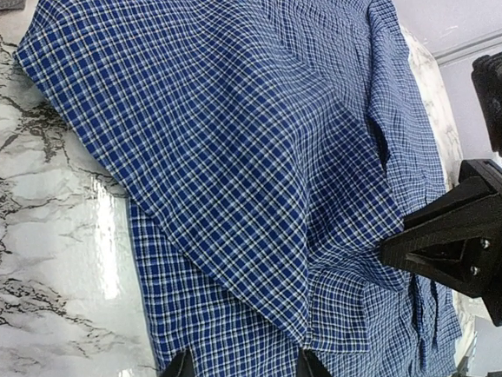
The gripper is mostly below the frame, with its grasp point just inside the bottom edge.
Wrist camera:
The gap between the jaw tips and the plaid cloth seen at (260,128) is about 11 cm.
